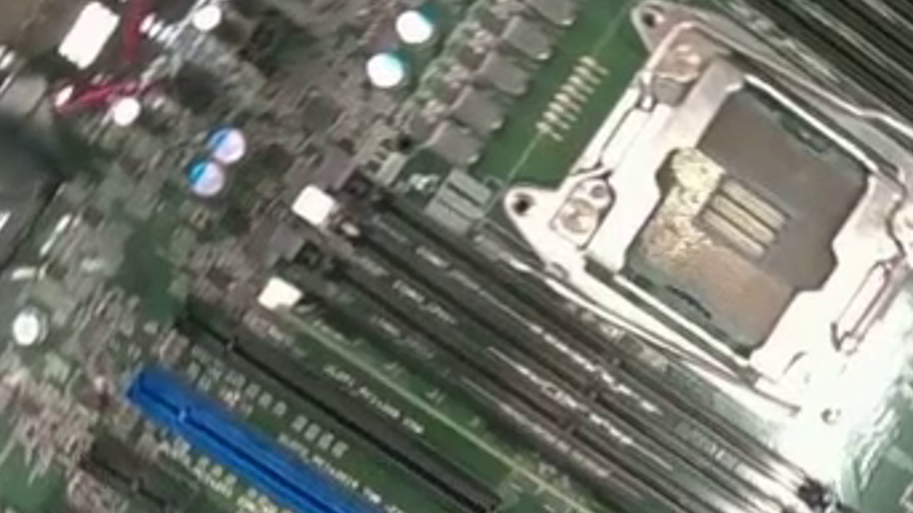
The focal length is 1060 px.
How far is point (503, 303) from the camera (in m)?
0.260
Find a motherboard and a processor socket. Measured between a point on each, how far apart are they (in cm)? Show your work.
Motherboard: at (575, 183), depth ≈ 25.7 cm
Processor socket: at (748, 215), depth ≈ 26.1 cm
Offset across the image ≈ 4.4 cm
Depth offset = 26.1 - 25.7 = 0.4 cm
Distance = √(offset across the image² + depth offset²) = √(4.4² + 0.4²) = 4.4 cm
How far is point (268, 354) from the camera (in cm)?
25.6
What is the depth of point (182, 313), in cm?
25.5
